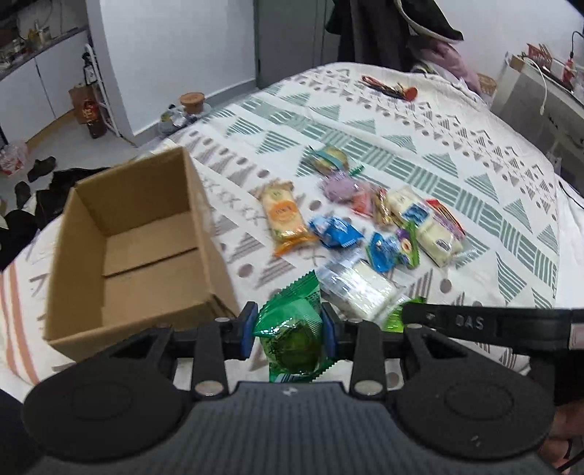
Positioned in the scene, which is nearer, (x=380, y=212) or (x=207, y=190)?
(x=380, y=212)

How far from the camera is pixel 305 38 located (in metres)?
1.202

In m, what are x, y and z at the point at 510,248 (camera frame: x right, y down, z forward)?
(0.324, 0.008, 0.300)

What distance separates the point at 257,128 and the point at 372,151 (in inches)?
8.38

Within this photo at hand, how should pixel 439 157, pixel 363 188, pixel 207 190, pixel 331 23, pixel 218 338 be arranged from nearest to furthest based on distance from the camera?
pixel 218 338 < pixel 363 188 < pixel 207 190 < pixel 439 157 < pixel 331 23

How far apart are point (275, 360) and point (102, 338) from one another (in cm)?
13.4

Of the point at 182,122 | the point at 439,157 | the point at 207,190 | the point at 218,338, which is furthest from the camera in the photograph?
the point at 182,122

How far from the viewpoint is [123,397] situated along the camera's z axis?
0.048 meters

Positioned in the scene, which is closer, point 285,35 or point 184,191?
point 184,191

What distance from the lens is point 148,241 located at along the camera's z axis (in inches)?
12.37

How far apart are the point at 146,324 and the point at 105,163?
4.683 ft

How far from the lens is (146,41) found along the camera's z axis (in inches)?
35.69

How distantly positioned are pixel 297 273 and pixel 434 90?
0.673 m

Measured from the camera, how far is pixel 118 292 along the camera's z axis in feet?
0.887

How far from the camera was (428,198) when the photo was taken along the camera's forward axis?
0.354 metres

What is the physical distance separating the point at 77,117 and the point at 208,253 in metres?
2.233

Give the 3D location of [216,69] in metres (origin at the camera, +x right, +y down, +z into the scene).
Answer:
(-0.432, -1.033, 1.342)

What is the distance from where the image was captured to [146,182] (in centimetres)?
28.9

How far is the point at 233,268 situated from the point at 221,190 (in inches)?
5.13

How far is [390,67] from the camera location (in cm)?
66.3

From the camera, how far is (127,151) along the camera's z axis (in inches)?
48.18

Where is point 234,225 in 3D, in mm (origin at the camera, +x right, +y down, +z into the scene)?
(-68, -21, 335)

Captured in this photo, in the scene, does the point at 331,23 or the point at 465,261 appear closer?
the point at 465,261
